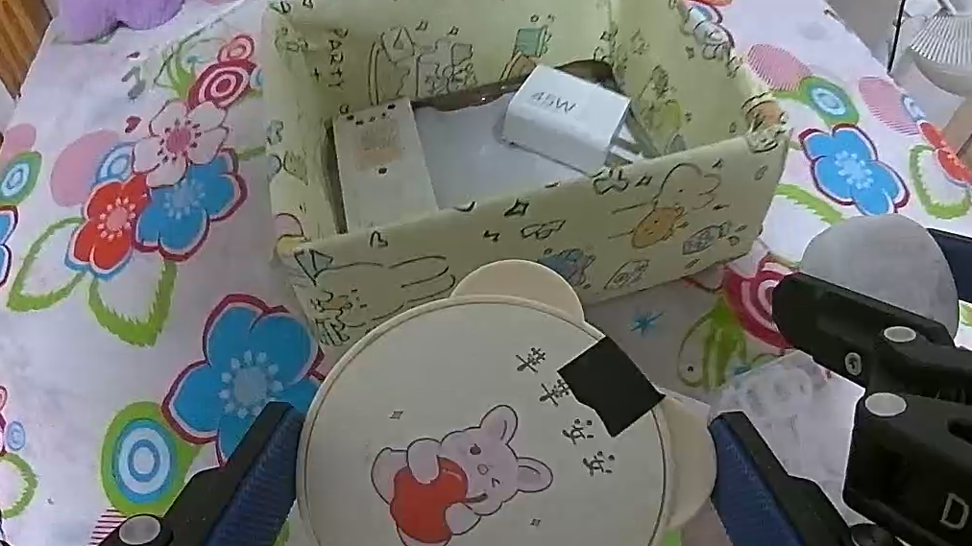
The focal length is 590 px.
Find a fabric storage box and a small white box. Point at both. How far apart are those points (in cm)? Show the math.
Fabric storage box: at (449, 27), depth ≈ 28.7 cm
Small white box: at (568, 118), depth ≈ 29.4 cm
Gap across the image ≈ 7.7 cm
Depth gap = 29.4 - 28.7 = 0.7 cm
Distance = √(gap across the image² + depth gap²) = √(7.7² + 0.7²) = 7.7 cm
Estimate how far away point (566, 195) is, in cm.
18.8
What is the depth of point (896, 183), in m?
0.329
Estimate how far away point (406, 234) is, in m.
0.180
